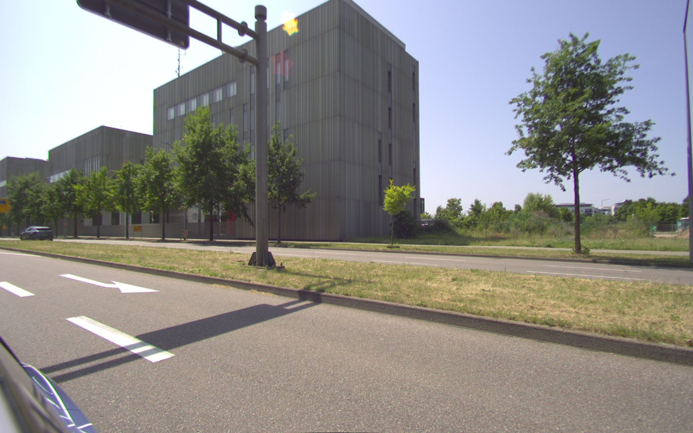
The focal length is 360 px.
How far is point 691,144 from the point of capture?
14768mm

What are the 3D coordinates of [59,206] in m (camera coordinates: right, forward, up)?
(-50.95, 65.06, 1.44)

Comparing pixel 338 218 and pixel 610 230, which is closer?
pixel 338 218

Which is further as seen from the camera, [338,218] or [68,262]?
[338,218]

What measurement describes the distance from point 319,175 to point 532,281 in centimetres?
2993

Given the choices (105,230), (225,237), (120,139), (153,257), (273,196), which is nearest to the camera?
(153,257)

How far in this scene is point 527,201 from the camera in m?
78.3

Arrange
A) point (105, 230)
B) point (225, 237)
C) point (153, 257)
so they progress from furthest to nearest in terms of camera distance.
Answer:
point (105, 230)
point (225, 237)
point (153, 257)

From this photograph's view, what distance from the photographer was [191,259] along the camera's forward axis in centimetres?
1263

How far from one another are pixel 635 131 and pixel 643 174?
265 cm

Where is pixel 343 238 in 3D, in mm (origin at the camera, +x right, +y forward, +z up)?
(204, 34913, -2180)

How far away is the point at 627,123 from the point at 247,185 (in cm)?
2952

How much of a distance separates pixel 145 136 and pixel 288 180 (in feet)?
209

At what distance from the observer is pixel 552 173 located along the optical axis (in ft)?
61.2

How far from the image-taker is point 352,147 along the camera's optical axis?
120 ft

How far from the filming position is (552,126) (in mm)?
15482

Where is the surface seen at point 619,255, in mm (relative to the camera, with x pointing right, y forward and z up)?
(13683, 17679, -1913)

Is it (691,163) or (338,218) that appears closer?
(691,163)

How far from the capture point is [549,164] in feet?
61.9

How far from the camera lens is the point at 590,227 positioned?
4204 centimetres

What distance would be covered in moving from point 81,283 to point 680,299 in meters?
12.2

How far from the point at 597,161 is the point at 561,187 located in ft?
7.67

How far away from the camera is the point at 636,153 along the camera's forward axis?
15.7 m
